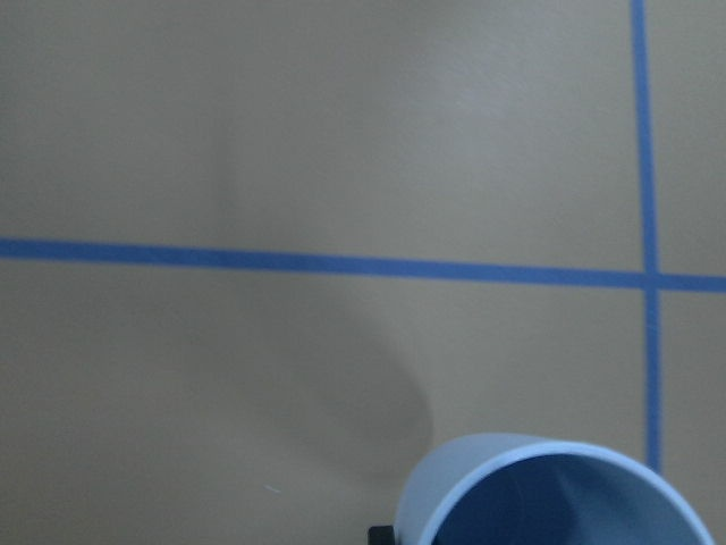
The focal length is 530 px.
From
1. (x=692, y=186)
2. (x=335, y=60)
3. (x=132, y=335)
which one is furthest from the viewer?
(x=692, y=186)

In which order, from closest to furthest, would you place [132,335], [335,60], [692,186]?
1. [132,335]
2. [335,60]
3. [692,186]

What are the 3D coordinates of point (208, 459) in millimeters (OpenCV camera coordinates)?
(-73, 87, 249)

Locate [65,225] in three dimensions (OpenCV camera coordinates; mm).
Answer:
(-142, -24, 251)

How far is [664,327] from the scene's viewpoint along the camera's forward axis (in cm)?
29.9

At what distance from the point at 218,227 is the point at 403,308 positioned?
0.335ft

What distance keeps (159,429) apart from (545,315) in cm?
20.5

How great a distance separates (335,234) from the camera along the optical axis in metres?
0.272

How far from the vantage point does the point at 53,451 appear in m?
0.239

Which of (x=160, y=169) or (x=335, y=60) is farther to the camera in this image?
(x=335, y=60)

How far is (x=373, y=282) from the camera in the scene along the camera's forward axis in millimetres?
273

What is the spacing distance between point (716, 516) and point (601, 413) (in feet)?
0.293

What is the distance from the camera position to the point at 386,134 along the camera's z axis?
28.3 centimetres

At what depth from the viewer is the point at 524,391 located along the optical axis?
28.0 centimetres

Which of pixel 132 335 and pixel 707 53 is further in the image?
pixel 707 53

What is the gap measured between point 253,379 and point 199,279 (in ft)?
0.182

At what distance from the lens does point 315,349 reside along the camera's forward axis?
26.4 centimetres

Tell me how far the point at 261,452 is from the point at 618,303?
0.208m

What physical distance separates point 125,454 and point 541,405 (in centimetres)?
20.8

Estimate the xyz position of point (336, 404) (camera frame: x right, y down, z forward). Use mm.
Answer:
(-14, 64, 262)

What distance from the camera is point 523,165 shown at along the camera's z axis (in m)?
0.295

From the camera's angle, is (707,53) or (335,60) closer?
(335,60)

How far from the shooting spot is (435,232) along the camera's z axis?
282 mm
